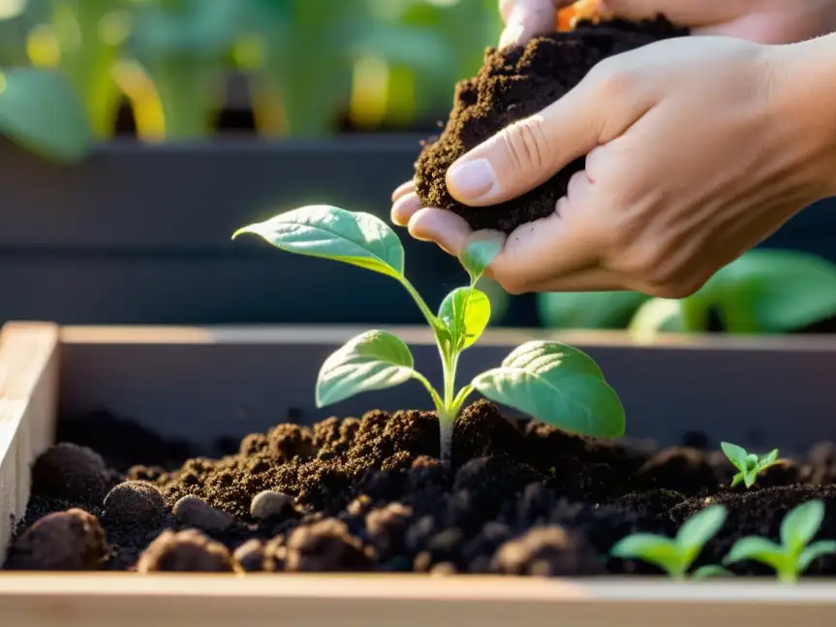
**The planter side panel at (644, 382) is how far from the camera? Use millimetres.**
969 millimetres

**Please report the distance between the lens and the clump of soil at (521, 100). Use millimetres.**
842 millimetres

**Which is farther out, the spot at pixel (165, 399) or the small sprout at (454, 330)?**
the spot at pixel (165, 399)

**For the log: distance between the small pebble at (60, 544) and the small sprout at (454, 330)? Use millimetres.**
175 millimetres

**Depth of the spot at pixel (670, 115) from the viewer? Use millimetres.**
787 millimetres

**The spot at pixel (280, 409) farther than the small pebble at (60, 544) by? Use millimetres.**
249 millimetres

